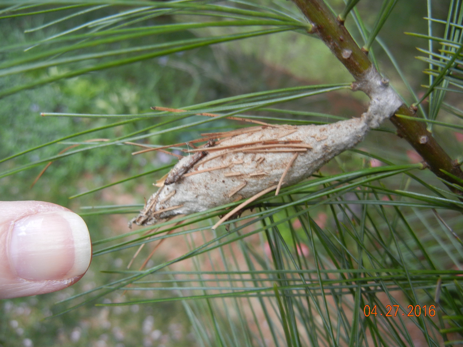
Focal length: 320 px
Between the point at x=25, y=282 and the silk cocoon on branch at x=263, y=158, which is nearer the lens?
the silk cocoon on branch at x=263, y=158
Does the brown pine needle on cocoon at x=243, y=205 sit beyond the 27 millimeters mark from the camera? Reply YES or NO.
YES
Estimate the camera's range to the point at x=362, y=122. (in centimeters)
6.3 centimeters
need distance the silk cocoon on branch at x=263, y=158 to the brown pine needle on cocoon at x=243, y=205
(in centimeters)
1.0 centimeters
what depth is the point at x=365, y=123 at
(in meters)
0.063 meters
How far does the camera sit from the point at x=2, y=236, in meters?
0.084 meters
